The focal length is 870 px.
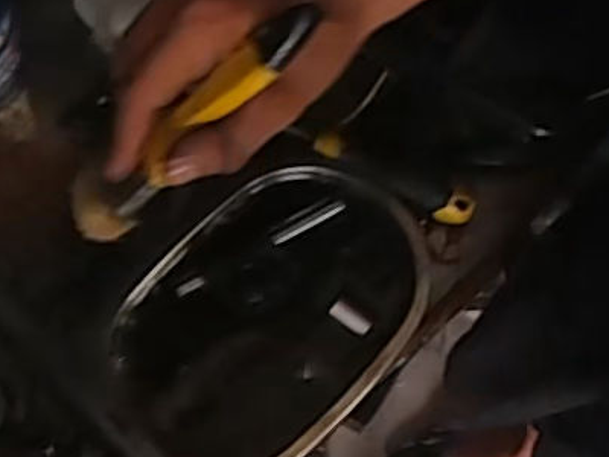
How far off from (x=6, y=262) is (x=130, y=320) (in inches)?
3.40

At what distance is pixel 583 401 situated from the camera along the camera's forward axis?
522 mm

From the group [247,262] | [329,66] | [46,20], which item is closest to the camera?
[329,66]

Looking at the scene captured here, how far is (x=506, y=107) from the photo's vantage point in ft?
1.900

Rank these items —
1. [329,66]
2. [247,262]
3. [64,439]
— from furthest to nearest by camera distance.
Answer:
[247,262] > [64,439] > [329,66]

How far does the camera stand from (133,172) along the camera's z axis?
0.408 m

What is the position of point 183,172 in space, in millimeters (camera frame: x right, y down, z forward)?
(-55, -25, 393)

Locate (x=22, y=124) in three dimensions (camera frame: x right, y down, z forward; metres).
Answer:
(-0.201, -0.074, 0.614)

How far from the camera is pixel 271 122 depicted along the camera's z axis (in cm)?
39.2

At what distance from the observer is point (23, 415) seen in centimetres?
52.3

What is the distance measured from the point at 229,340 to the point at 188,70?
225 mm

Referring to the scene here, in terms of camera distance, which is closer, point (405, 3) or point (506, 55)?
point (405, 3)

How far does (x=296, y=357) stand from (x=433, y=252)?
0.117m

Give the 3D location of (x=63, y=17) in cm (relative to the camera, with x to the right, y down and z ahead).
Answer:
(-18.4, -16.0, 65.5)

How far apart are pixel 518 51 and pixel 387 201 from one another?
0.439 feet

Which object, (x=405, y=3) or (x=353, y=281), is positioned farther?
(x=353, y=281)

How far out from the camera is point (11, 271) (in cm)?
54.5

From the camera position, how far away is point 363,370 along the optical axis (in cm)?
53.8

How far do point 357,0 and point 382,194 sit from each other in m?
0.205

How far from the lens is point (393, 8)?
405 millimetres

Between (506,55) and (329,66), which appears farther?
(506,55)

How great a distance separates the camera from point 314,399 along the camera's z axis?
21.10 inches

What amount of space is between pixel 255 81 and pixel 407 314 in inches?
9.17
